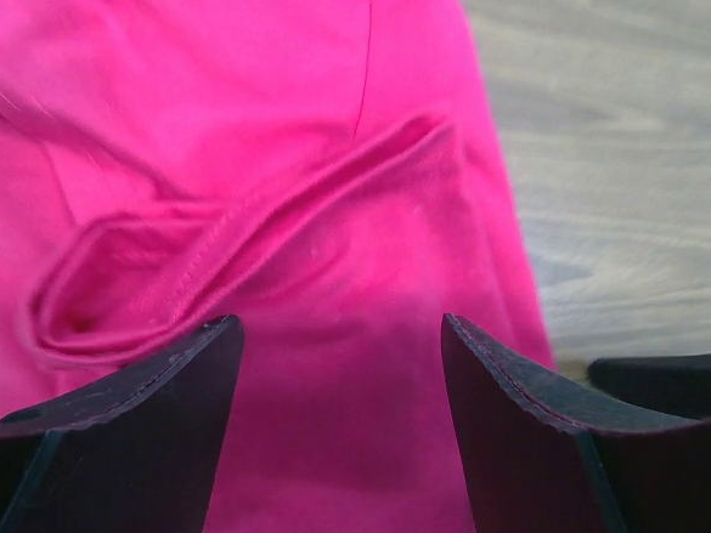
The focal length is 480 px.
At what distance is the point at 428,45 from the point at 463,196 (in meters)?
0.061

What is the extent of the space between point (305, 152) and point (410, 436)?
110mm

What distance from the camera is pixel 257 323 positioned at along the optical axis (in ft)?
0.530

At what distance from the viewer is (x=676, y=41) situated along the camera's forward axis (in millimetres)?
257

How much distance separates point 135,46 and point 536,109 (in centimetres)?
17.3

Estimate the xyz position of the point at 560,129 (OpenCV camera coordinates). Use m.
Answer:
(0.099, -0.066, 0.227)

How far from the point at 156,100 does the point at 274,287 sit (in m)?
0.076

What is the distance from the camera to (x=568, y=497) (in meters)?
0.061

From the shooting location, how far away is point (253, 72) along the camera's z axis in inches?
6.92

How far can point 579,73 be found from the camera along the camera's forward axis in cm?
23.5

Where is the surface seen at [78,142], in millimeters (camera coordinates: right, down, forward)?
(-92, -41, 157)

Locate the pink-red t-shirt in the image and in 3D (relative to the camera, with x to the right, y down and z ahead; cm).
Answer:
[272,120], at (-3.0, -5.3, 17.2)

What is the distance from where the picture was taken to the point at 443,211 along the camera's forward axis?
0.181m

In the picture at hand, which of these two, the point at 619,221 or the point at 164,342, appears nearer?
the point at 164,342

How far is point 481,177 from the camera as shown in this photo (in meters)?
0.193

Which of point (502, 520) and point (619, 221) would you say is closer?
point (502, 520)

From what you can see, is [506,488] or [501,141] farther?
[501,141]

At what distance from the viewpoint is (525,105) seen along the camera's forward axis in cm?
22.4
